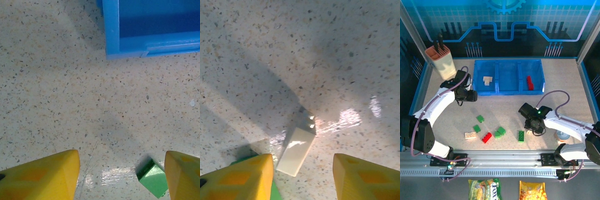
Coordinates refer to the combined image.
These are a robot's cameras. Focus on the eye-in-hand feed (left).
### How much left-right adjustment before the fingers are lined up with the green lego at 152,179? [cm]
right: 4.0

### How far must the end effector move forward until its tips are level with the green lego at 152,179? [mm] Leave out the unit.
72

